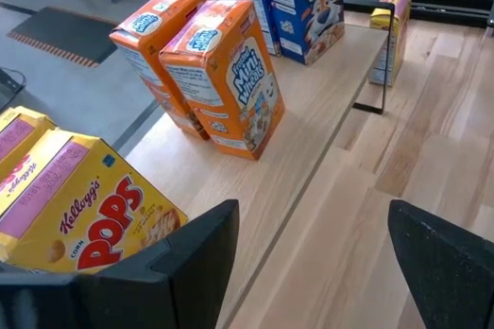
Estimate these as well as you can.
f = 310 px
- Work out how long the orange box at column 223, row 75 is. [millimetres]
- That's around 125 mm.
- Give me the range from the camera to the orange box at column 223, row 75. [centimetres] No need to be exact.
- Looks like 22 cm.
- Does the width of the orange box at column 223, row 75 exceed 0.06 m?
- Yep
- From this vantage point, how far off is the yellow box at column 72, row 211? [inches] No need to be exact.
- Roughly 7 in.
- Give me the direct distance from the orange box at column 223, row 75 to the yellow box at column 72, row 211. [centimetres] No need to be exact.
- Close to 13 cm.
